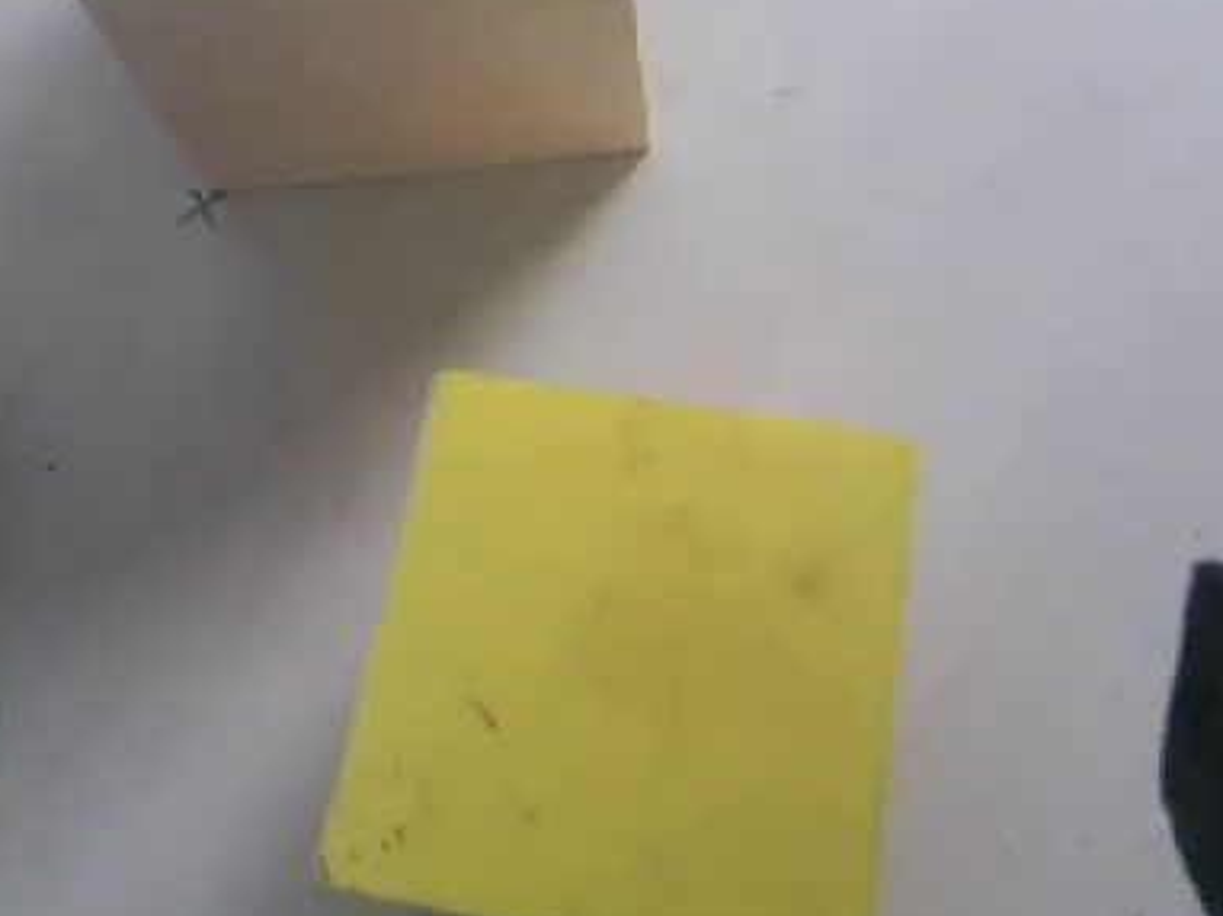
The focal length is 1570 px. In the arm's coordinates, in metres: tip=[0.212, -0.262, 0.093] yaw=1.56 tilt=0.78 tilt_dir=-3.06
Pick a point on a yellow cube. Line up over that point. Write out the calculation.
Yellow cube: at (625, 725)
Going straight down, the gripper lands at: (641, 744)
Error right in the image ≈ -0.002 m
Error up in the image ≈ 0.002 m
Image right, in the arm's axes = (cos(yaw), sin(yaw)) = (cos(1.56), sin(1.56)) = (0.011, 1.000)
Image up, in the arm's axes = (-sin(yaw), cos(yaw)) = (-1.000, 0.011)
Move = error right × image right + error up × image up = -0.002 × (0.011, 1.000) + 0.002 × (-1.000, 0.011) = (-0.002, -0.002) m
Target = tip + move = (0.212, -0.262) + (-0.002, -0.002) = (0.210, -0.264) m
Length of the move = √((-0.002)² + (-0.002)²) = 0.003 m
Already lined up (within 0.02 m)? 0.003 < 0.02, so yes
